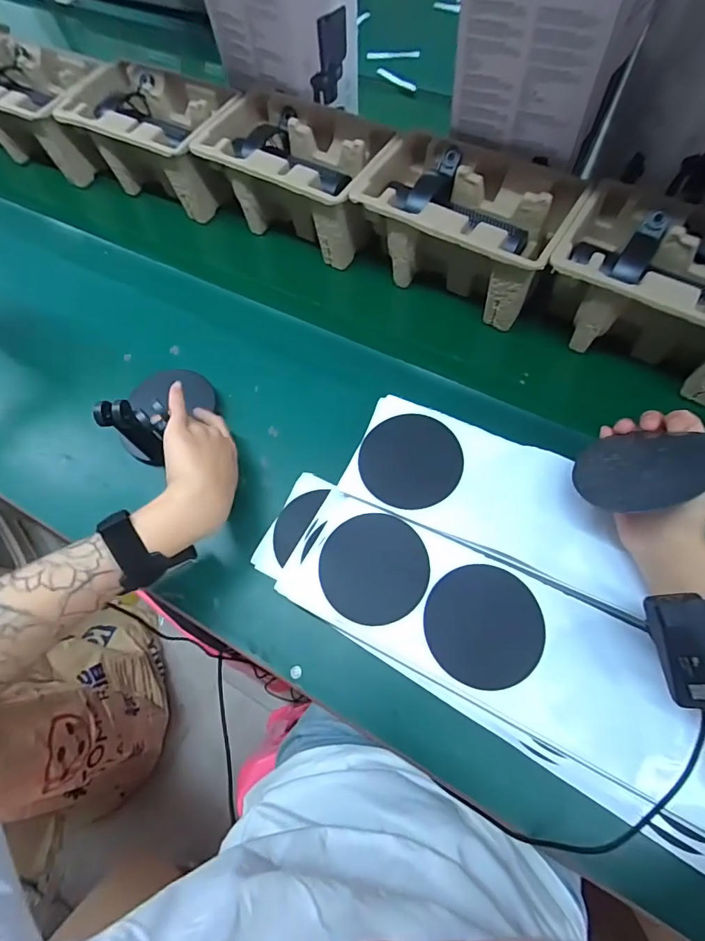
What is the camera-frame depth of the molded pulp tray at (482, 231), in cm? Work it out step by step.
Opposite edges: (355, 179), (547, 263)
True span across the view ≈ 24.7 cm
Apparent span = √((547 - 355)² + (263 - 179)²) = 210 px
Focal length ≈ 450 px
Depth = focal length × true span / apparent span = 450 × 24.7 / 210 = 52.9 cm
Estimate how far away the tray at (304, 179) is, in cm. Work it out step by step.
Opposite edges: (190, 149), (366, 218)
True span across the view ≈ 24.5 cm
Apparent span = √((366 - 190)² + (218 - 149)²) = 189 px
Depth = focal length × true span / apparent span = 450 × 24.5 / 189 = 58.3 cm
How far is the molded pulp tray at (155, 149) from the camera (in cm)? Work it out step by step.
Opposite edges: (59, 105), (227, 104)
True span across the view ≈ 23.9 cm
Apparent span = √((227 - 59)² + (105 - 104)²) = 168 px
Depth = focal length × true span / apparent span = 450 × 23.9 / 168 = 64.0 cm
